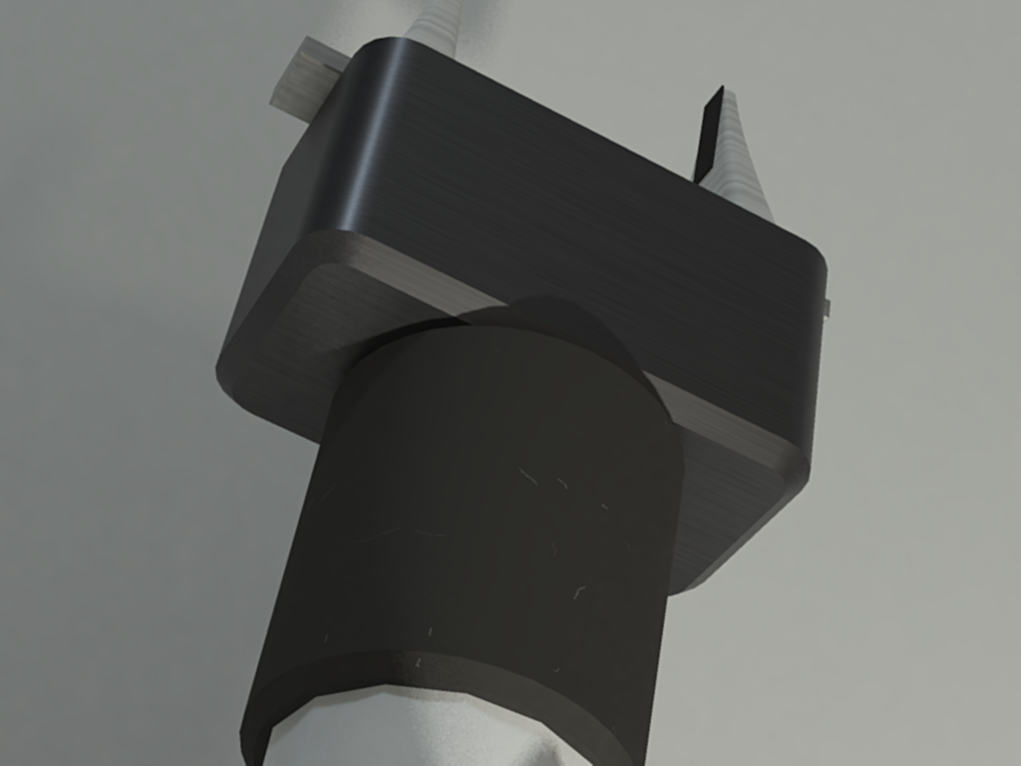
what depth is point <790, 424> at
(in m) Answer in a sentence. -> The camera is 0.411 m from point <790, 424>.
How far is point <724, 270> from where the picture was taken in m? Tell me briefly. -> 0.427 m from the camera.
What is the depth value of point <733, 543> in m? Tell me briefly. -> 0.425 m or so.
